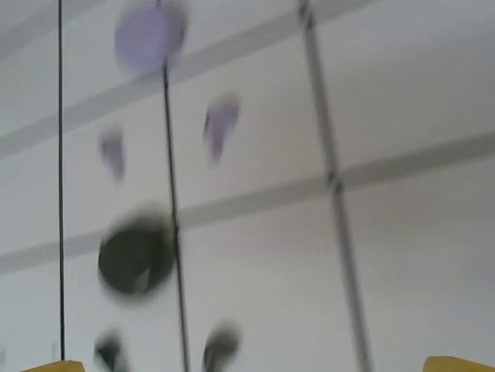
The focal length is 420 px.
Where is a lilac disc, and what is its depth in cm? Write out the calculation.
Location: (152, 28)
Edges: (150, 4), (150, 69)
Span in pixels = 69 - 4 = 65 px
Physical span ~ 4.2 cm
Depth = focal length * physical span / span in pixels = 420 * 4.2 / 65 = 27.1 cm
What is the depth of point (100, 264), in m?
0.25
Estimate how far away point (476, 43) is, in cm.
19.3
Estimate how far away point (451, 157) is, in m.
0.19
